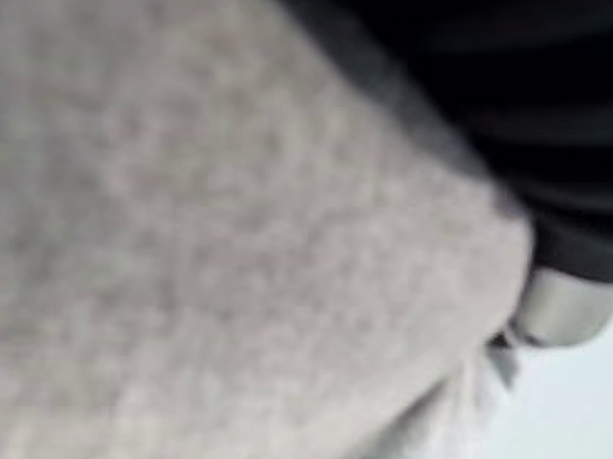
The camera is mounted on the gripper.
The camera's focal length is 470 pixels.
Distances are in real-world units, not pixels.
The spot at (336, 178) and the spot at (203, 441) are 37 mm apart.
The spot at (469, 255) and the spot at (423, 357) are 21 mm apart.
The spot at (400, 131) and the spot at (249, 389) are 38 mm apart.
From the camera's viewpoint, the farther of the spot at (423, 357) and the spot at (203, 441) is the spot at (423, 357).
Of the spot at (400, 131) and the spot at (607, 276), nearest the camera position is the spot at (400, 131).
